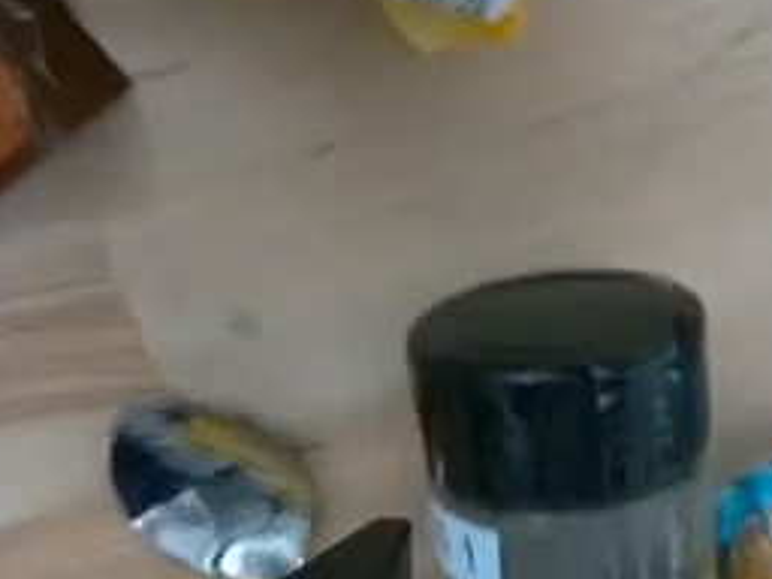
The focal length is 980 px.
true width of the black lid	4.2cm
